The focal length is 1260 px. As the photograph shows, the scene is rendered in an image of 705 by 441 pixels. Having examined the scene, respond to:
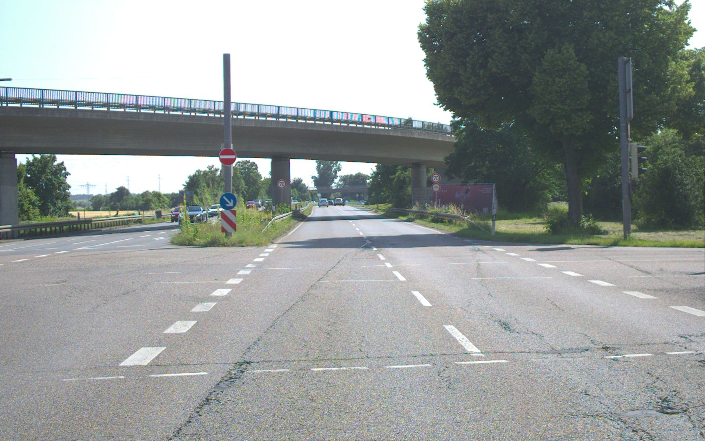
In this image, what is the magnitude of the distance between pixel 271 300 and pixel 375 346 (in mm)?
6372

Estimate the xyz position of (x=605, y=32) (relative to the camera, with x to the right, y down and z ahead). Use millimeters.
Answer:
(10152, -7270, 50096)

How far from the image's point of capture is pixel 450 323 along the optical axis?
15.6 meters

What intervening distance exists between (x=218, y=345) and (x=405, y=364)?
247 cm

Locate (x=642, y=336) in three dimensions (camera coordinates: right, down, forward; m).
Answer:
(3.28, 1.34, 14.09)

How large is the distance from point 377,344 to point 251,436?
5345mm

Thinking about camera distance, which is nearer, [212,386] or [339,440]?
[339,440]

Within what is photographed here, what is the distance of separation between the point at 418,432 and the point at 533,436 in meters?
0.76

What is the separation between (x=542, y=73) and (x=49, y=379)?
139 feet

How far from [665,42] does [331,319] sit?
122ft

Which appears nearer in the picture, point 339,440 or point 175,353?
point 339,440

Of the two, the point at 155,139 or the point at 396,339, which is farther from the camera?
the point at 155,139

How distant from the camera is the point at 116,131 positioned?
7678 cm

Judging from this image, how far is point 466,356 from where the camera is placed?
40.4 feet

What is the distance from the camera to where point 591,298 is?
19578 mm

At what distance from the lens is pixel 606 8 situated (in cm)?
5159

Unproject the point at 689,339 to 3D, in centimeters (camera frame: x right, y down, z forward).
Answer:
(369, 133, 1370)

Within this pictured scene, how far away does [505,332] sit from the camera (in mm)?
14565

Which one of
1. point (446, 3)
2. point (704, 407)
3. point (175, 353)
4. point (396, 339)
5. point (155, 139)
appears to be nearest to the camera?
point (704, 407)

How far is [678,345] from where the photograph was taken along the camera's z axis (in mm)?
13080

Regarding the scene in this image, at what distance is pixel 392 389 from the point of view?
33.6 ft

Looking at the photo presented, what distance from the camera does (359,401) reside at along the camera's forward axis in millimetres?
9641

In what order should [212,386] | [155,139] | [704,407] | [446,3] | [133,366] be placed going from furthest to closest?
1. [155,139]
2. [446,3]
3. [133,366]
4. [212,386]
5. [704,407]
